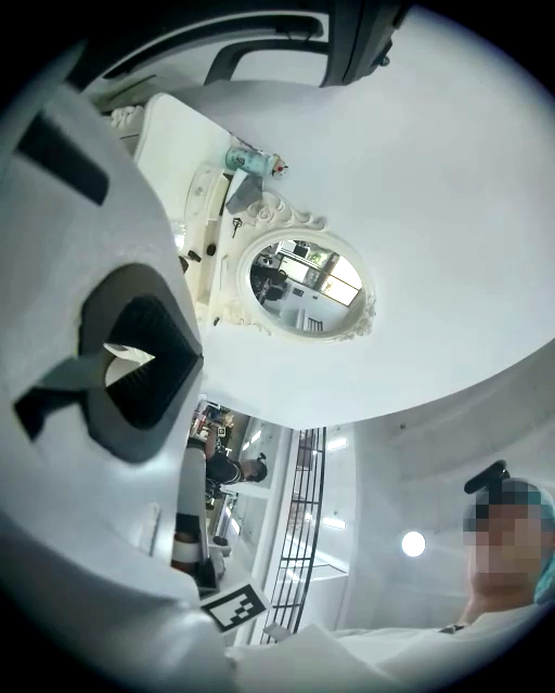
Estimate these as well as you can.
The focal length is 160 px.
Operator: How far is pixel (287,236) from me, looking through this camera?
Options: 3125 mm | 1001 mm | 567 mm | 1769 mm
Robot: 567 mm
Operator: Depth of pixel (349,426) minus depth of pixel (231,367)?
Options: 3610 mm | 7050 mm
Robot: 3610 mm
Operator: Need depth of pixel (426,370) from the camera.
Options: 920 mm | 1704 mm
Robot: 920 mm
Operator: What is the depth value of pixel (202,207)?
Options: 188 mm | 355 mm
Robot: 355 mm
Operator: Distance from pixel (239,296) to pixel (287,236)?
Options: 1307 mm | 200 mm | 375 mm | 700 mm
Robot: 375 mm
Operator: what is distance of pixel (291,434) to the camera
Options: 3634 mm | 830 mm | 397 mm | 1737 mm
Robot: 3634 mm
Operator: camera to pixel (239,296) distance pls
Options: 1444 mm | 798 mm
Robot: 798 mm
